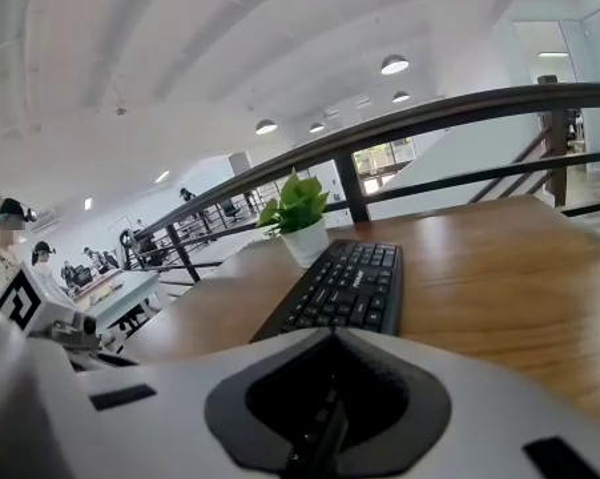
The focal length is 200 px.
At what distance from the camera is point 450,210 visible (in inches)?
16.98

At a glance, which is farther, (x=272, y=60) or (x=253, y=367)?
(x=272, y=60)

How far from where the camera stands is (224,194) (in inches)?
35.91

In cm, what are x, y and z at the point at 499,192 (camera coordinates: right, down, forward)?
(188.7, -44.6, 132.8)

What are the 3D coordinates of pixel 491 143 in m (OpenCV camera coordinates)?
(1.743, -0.901, 1.234)

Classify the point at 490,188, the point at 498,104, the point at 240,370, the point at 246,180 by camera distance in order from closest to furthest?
the point at 240,370, the point at 498,104, the point at 246,180, the point at 490,188

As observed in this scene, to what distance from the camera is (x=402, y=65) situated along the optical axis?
267.3 centimetres

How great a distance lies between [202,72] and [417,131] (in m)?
4.365

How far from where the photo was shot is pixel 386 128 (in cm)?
48.8

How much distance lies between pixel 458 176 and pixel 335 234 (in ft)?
1.363

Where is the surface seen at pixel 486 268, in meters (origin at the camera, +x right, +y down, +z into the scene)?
(0.277, 0.047, 0.224)

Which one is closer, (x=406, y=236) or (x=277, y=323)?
(x=277, y=323)

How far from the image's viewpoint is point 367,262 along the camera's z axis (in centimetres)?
32.2

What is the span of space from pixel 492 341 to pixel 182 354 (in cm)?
47.3

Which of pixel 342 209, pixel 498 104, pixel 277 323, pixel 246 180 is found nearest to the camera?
pixel 277 323

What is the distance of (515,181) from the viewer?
3.994ft

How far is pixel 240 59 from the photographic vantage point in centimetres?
300.5

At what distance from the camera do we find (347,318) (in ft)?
0.756

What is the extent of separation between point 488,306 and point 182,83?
189.47 inches

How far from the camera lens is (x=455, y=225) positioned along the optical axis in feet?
1.191

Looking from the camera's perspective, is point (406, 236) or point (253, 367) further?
point (406, 236)

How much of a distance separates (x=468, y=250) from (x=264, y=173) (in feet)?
2.314

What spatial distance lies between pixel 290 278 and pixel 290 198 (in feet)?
0.574
